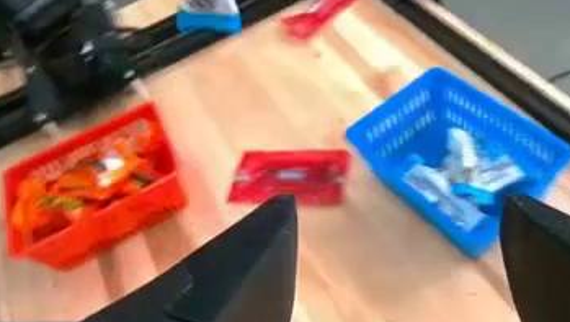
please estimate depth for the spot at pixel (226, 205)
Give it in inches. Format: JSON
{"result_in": 20.2}
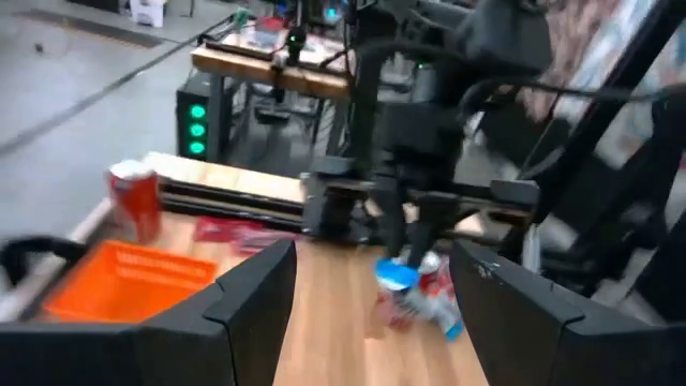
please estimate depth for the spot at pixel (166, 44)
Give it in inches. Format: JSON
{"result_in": 163.0}
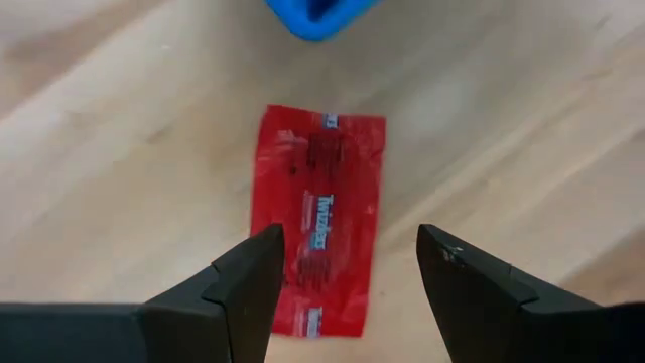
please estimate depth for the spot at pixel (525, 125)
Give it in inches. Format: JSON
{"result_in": 6.4}
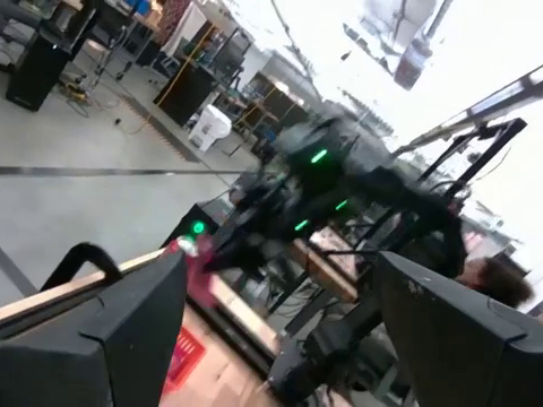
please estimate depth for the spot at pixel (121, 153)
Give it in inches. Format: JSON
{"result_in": 136.7}
